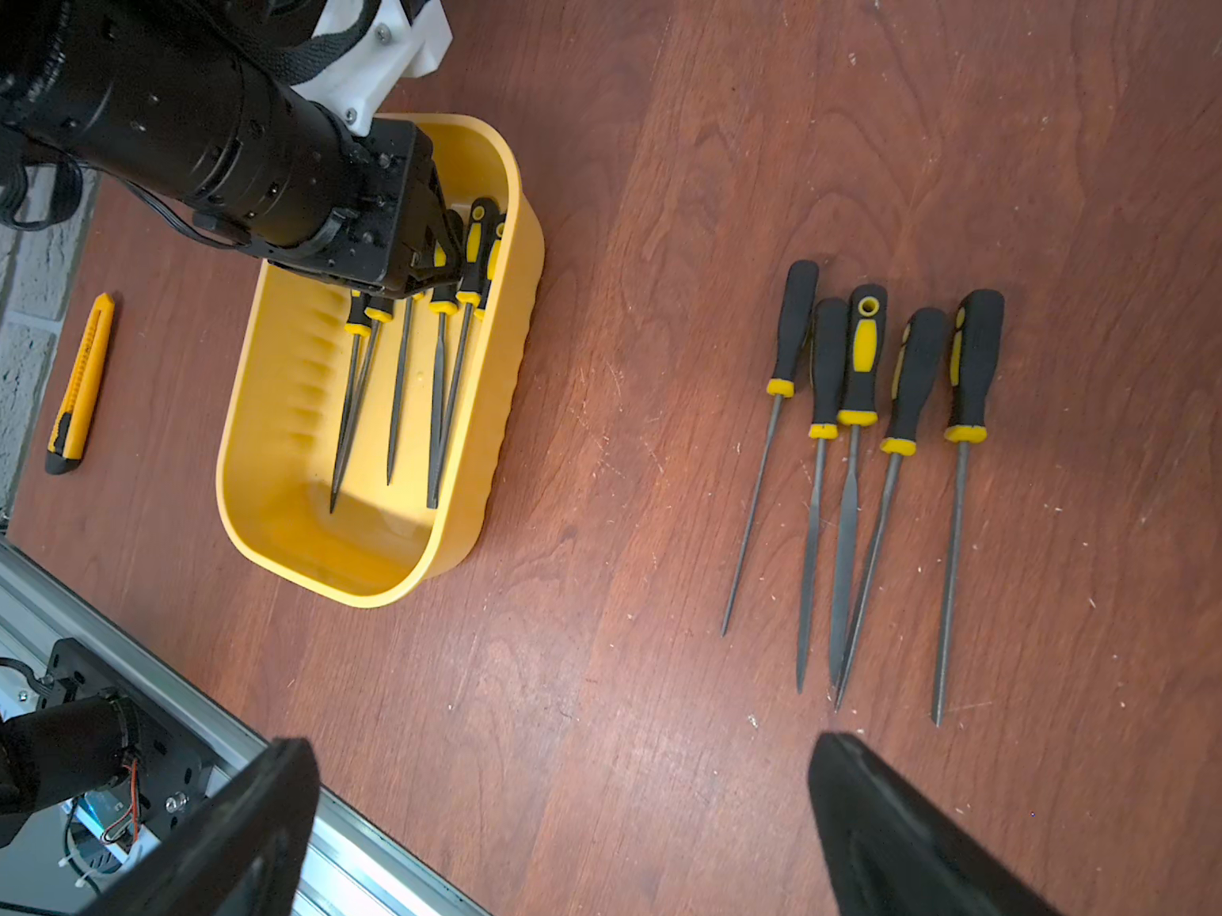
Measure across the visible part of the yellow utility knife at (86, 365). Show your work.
True size: about 15.5 cm
Opposite edges: (59, 473), (104, 294)
Size in pixels = sqrt((104 - 59)^2 + (473 - 294)^2) = 185 px
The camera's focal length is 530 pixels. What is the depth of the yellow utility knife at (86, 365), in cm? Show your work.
Depth = focal length * true size / size in pixels = 530 * 15.5 / 185 = 44.4 cm
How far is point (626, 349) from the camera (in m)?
0.30
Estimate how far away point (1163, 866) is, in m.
0.21
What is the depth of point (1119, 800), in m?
0.21
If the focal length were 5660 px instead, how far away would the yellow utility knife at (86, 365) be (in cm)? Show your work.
Depth = focal length * true size / size in pixels = 5660 * 15.5 / 185 = 474.2 cm
